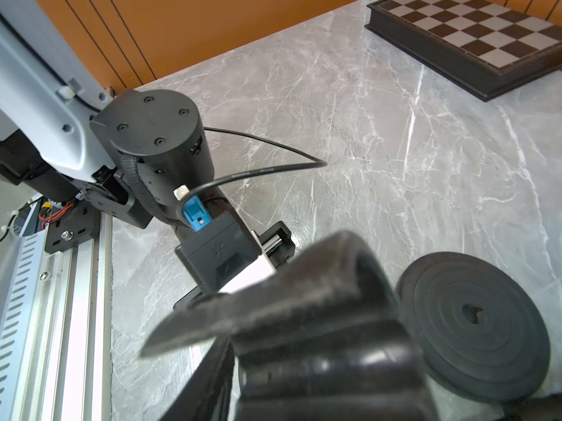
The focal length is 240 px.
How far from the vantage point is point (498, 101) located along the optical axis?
342 mm

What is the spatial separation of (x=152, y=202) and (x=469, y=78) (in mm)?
462

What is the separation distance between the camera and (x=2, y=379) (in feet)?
0.816

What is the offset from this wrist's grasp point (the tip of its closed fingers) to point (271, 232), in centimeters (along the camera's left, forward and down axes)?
(0.9, 9.4, -3.3)

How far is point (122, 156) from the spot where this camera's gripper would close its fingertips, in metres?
0.137

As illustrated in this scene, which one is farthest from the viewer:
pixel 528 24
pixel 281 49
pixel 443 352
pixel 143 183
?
pixel 281 49

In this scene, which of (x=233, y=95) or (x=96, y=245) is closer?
(x=96, y=245)

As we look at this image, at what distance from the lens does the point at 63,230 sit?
331 millimetres

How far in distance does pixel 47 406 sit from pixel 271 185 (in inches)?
12.22

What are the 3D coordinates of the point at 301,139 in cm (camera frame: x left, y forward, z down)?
(-3.2, 36.5, -10.4)

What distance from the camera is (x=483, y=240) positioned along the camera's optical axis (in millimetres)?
246

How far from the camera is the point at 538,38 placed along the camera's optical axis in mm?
342

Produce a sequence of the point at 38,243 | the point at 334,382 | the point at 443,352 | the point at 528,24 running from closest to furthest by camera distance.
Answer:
the point at 334,382, the point at 443,352, the point at 38,243, the point at 528,24

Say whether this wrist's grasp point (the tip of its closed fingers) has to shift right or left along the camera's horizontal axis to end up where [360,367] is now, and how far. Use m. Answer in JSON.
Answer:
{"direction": "right", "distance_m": 0.020}

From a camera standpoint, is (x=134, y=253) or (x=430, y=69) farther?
(x=430, y=69)

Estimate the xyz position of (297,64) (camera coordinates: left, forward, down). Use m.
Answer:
(-0.034, 0.481, -0.282)

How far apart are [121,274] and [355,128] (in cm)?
37.0

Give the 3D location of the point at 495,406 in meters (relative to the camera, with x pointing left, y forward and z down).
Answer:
(-0.163, 0.182, 0.139)

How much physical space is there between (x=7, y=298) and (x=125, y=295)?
164 mm

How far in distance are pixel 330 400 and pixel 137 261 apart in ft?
0.988

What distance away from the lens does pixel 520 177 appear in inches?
10.83

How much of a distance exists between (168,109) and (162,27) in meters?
0.513

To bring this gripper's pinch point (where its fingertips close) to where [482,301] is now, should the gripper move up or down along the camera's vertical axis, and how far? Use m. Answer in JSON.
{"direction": "down", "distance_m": 0.023}

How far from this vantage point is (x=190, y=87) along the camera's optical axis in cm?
49.9

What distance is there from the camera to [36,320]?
0.278 meters

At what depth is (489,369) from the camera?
17.7 centimetres

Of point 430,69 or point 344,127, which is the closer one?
point 344,127
